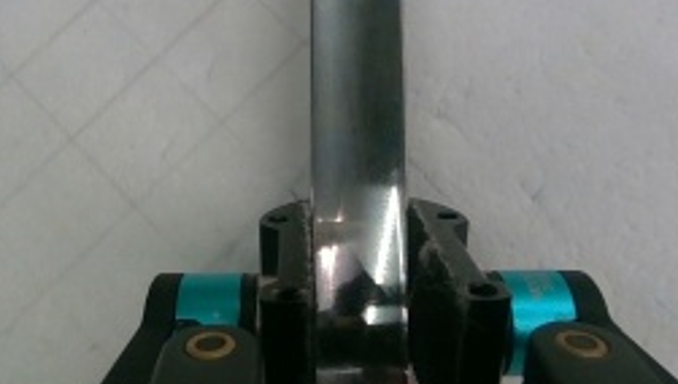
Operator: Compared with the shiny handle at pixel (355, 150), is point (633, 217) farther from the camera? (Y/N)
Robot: Y
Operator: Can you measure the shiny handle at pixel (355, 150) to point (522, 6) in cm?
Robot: About 5.3 cm apart.
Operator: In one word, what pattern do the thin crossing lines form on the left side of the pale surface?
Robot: Grid
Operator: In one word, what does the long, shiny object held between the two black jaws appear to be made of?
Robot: Metal
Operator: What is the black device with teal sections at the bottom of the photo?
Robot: A gripper
